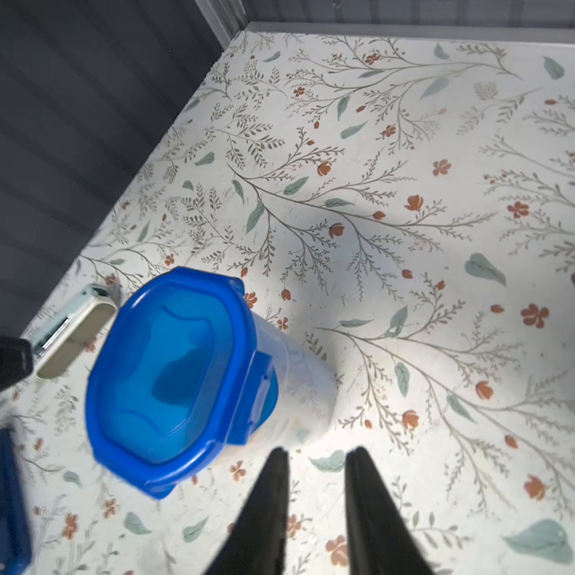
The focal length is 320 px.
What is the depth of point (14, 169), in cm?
40.8
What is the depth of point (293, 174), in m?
0.357
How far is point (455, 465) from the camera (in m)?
0.212
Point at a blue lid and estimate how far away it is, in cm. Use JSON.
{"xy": [181, 380], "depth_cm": 13.7}
